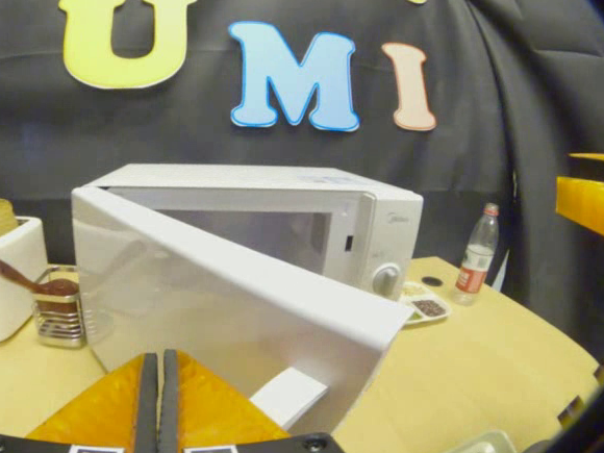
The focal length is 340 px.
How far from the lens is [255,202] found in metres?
0.386

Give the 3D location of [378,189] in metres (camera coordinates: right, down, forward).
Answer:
(0.107, -0.054, 0.445)

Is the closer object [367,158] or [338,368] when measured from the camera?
[338,368]

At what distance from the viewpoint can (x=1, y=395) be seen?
22.5 centimetres

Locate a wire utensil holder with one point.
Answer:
[58, 313]

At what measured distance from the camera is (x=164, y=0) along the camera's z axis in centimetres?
60.8

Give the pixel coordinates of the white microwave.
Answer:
(330, 215)

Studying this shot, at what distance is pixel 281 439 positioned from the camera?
0.074 metres

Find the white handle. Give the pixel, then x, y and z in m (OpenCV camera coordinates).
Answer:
(287, 397), at (0.001, 0.074, 0.115)

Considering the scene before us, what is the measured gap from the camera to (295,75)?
31.13 inches

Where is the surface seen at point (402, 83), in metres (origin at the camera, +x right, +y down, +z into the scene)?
(0.351, -0.466, 0.917)

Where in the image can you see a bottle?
(476, 251)

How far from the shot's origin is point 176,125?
0.712 meters

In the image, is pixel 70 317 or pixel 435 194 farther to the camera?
pixel 435 194

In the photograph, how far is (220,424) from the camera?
3.33 inches

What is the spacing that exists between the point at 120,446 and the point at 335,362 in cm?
8.2

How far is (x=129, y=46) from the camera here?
61.6 centimetres

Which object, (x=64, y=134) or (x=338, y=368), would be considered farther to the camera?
(x=64, y=134)

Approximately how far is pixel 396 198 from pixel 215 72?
0.579m

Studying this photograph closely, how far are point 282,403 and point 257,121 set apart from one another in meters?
0.779

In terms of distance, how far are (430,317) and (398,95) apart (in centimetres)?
69.8
